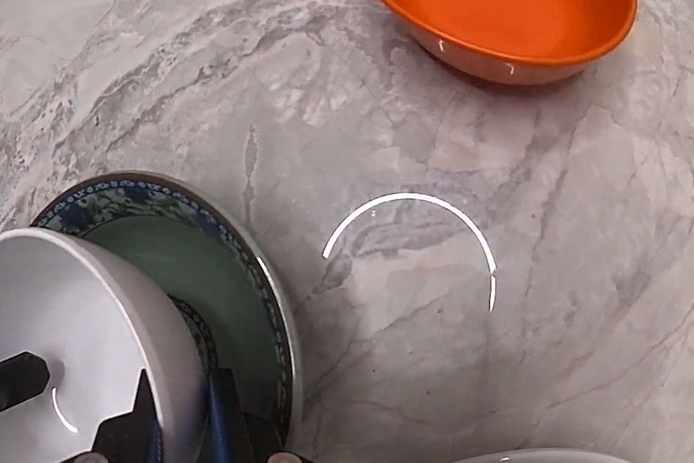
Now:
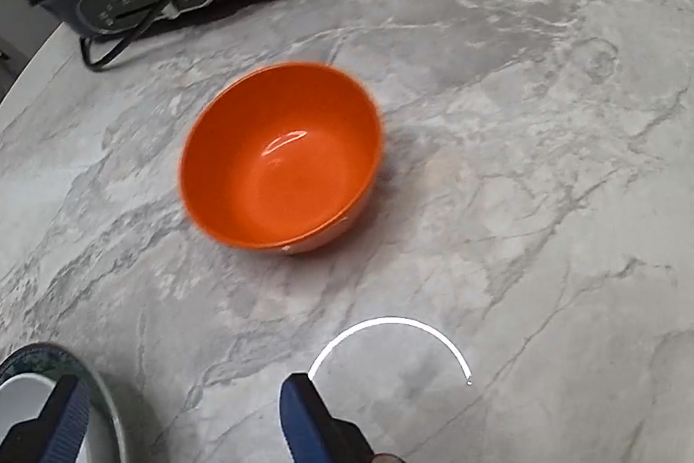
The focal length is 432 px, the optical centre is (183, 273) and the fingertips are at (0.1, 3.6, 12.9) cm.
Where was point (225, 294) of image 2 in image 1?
[388, 125]
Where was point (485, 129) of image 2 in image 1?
[678, 18]
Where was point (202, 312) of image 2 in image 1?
[350, 146]
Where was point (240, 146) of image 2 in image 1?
out of view
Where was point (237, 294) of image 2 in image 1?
[406, 127]
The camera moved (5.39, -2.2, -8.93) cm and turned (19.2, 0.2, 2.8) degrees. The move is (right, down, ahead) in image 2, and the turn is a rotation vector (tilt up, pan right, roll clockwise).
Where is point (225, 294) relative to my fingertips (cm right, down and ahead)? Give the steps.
Same point in image 1: (388, 125)
Lens distortion: too large to triangulate
Depth ≈ 25.0 cm
Right of the camera = (x - centre x) · depth / focal length = (225 - 183) · 25.0 / 432 = 2.4 cm
Down from the camera = (y - centre y) · depth / focal length = (294 - 273) · 25.0 / 432 = 1.2 cm
Offset = (right, down, depth) - fingertips = (2.4, 1.2, 25.0) - (0.1, 3.6, 12.9) = (2.3, -2.4, 12.1) cm
Between the fingers? no
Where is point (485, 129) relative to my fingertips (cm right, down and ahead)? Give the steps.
Same point in image 1: (678, 18)
Lens distortion: too large to triangulate
Depth ≈ 18.5 cm
Right of the camera ≈ 16.7 cm
Down from the camera ≈ -8.0 cm
Offset = (right, down, depth) - fingertips = (16.7, -8.0, 18.5) - (0.1, 3.6, 12.9) = (16.6, -11.6, 5.6) cm
Between the fingers? no
